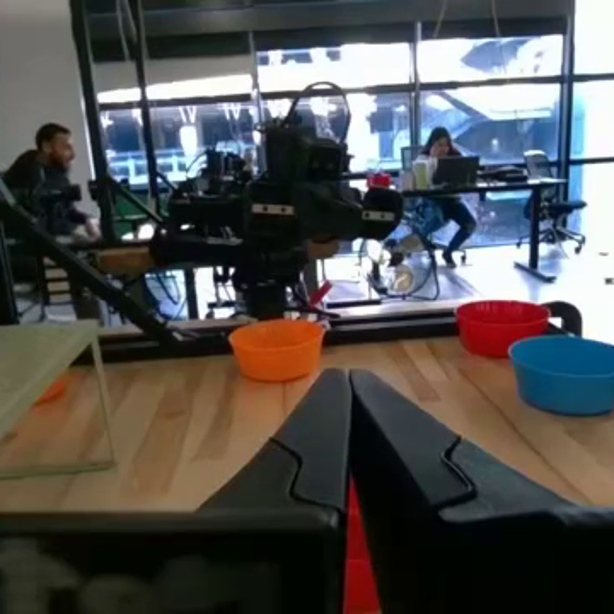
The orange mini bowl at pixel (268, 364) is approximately 10.2 cm in width.
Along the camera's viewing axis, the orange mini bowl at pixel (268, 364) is 65.1 cm out.
